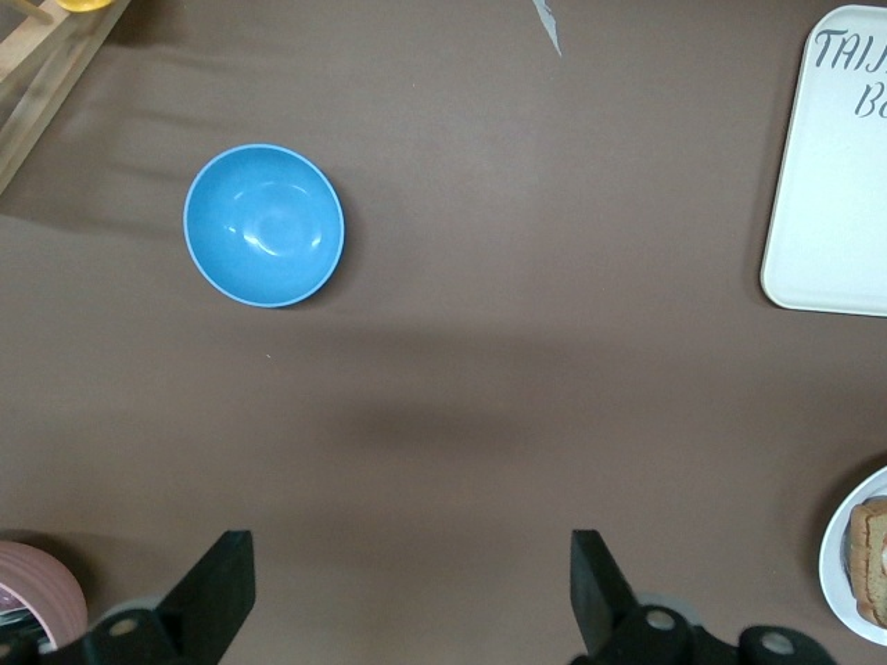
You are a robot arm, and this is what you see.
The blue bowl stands 45mm high.
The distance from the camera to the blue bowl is 492mm.
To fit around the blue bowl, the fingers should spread 135mm.
